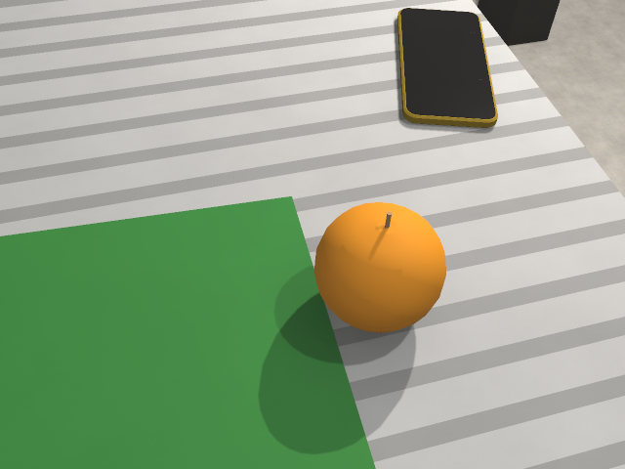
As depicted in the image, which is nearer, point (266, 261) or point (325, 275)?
point (325, 275)

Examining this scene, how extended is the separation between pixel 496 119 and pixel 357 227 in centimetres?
21.6

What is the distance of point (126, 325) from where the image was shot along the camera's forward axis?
450mm

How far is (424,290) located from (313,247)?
0.341 feet

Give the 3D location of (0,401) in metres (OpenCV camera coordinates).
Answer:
(-0.166, 0.089, 0.414)

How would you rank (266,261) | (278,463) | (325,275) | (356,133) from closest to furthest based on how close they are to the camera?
(278,463), (325,275), (266,261), (356,133)

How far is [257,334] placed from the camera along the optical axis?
1.477 ft

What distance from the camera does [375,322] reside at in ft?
1.382

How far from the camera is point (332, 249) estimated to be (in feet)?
1.382

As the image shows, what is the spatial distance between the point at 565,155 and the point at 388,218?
0.220 metres

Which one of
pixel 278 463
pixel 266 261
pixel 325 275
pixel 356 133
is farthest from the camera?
pixel 356 133

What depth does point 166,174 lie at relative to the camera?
0.536 m

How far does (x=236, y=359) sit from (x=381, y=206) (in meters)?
0.118

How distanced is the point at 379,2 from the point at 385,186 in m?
0.233

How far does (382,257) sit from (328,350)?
71 millimetres

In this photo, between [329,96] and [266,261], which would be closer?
[266,261]

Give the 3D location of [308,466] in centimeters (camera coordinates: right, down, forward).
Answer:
(-0.2, 11.9, 39.8)

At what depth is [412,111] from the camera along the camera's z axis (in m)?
0.581

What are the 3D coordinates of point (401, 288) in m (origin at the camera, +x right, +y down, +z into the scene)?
(0.047, 0.029, 0.409)

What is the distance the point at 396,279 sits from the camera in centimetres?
40.8

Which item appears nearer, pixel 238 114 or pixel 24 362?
pixel 24 362

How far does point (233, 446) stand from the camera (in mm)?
404

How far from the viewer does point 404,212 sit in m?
0.430
